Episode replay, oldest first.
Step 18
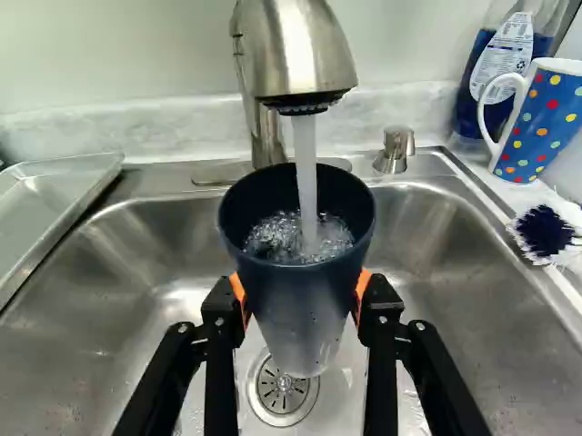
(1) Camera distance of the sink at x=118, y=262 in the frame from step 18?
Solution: Roughly 33.9 cm
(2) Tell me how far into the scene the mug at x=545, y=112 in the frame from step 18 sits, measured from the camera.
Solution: Roughly 24.8 cm
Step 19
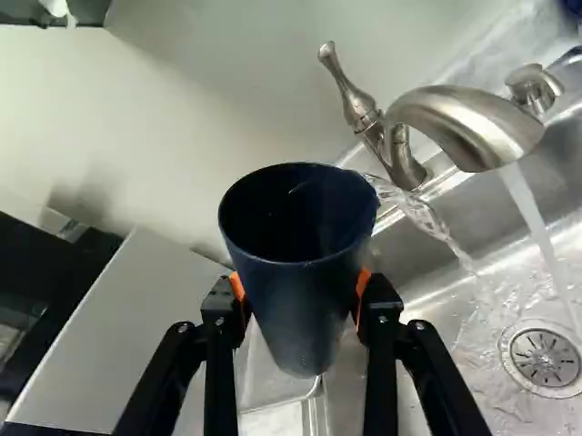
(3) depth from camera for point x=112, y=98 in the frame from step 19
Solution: Roughly 37.8 cm
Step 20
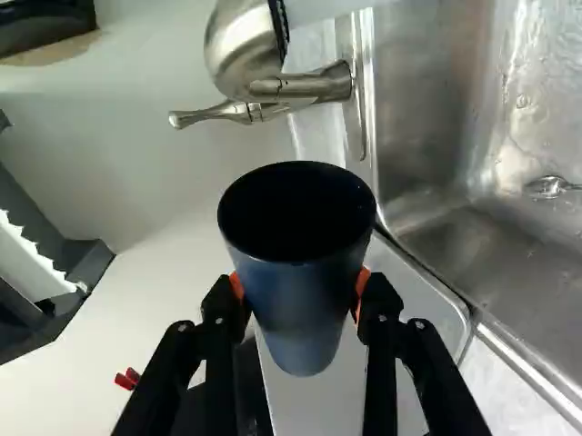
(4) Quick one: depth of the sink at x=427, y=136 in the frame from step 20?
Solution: Roughly 36.5 cm
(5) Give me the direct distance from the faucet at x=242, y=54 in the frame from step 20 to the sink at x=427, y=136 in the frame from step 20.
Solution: Roughly 34.4 cm
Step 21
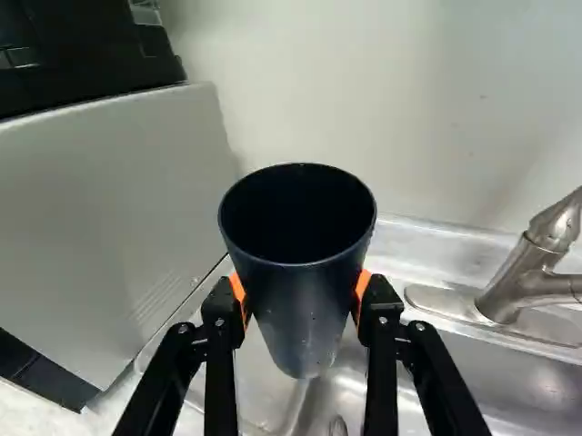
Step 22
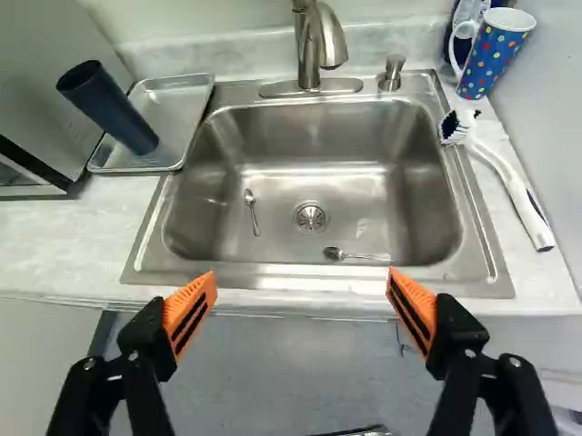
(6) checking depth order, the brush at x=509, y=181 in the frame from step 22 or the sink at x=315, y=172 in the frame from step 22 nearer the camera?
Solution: The brush
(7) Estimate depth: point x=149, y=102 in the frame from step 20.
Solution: Roughly 36.0 cm
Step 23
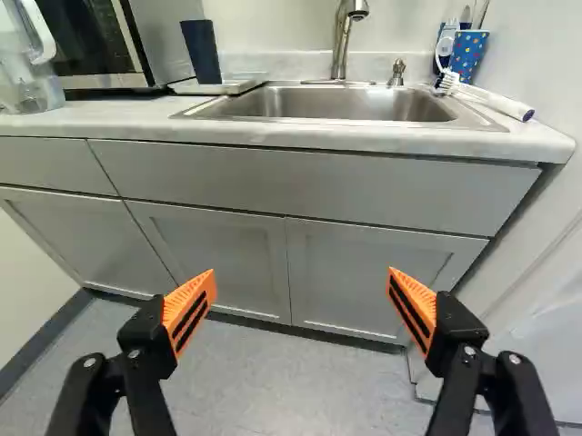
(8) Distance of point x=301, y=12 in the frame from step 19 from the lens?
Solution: Roughly 32.1 cm
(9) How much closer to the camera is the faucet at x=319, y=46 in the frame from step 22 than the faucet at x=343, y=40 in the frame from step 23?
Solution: 36.1 cm
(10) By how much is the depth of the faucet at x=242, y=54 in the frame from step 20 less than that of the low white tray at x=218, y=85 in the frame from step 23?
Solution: 48.5 cm
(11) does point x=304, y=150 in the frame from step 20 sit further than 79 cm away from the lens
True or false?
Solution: False
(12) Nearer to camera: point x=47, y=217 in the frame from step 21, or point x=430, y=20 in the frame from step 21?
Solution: Point x=47, y=217 in the frame from step 21
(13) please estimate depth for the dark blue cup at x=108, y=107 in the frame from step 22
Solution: Roughly 39.8 cm
